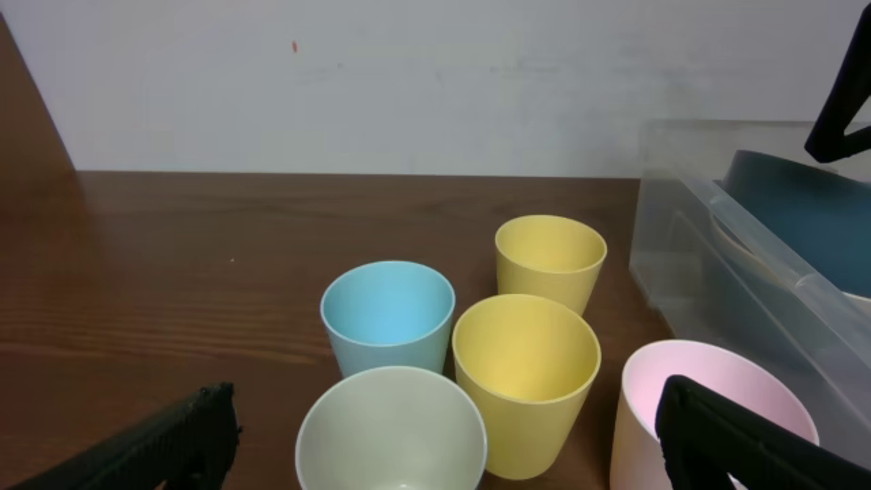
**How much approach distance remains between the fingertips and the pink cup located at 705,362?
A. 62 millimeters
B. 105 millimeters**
B.

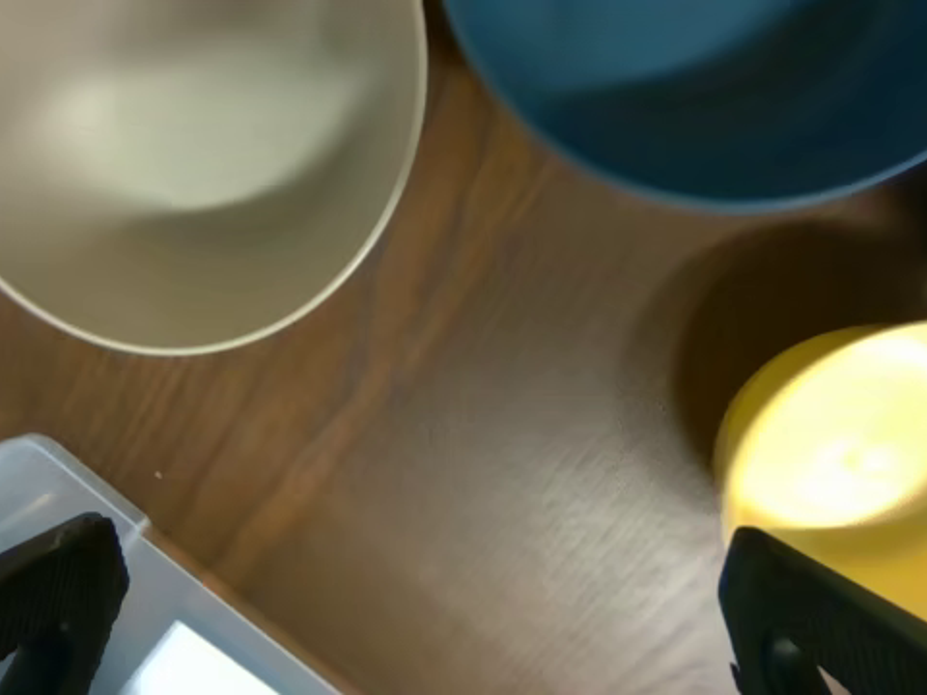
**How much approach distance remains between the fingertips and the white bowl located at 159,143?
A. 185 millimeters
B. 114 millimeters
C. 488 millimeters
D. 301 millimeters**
A.

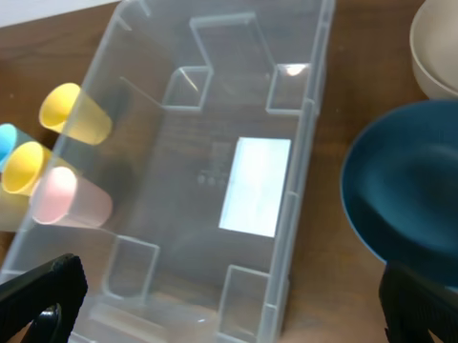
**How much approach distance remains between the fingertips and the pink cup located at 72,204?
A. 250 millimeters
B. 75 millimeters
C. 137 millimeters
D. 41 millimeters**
A.

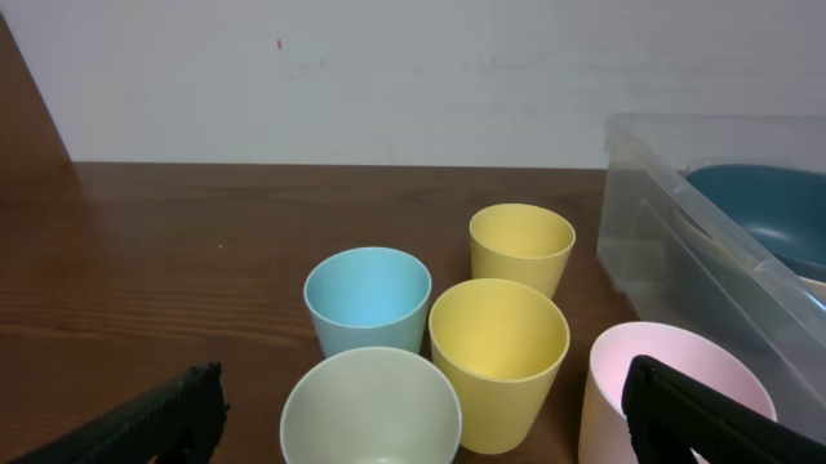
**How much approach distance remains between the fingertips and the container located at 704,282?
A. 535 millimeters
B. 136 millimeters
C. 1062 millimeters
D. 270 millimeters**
B.

